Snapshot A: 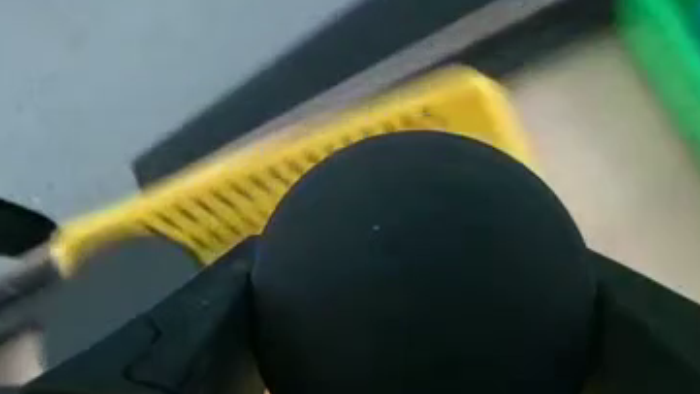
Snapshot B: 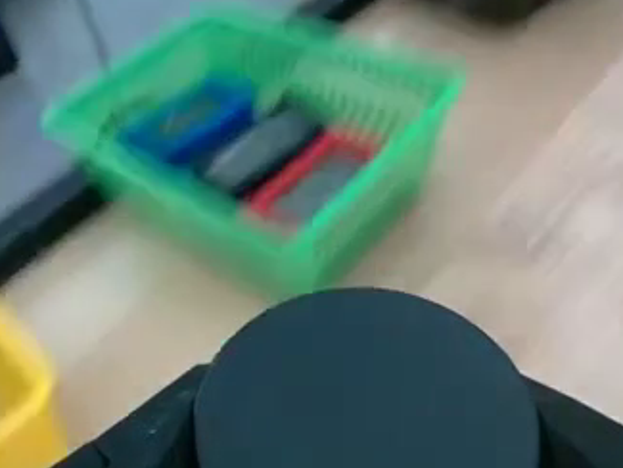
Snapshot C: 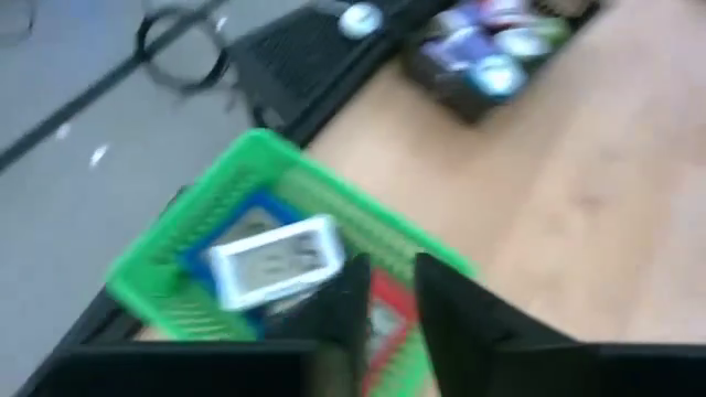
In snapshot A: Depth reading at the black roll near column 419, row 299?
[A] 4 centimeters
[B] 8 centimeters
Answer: B
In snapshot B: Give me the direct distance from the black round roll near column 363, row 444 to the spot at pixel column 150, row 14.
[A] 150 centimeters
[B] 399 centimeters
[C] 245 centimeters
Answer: C
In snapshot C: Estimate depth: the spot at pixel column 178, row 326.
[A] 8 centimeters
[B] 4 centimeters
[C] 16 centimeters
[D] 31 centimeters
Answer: C
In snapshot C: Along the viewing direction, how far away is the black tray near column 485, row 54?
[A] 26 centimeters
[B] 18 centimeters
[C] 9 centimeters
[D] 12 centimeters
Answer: A
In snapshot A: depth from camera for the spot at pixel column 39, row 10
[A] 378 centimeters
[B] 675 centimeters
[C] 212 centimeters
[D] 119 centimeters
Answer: D
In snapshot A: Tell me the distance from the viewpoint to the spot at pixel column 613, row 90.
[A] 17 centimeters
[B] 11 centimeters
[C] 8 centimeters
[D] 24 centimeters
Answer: D
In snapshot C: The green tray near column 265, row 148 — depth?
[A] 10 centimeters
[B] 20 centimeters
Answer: B
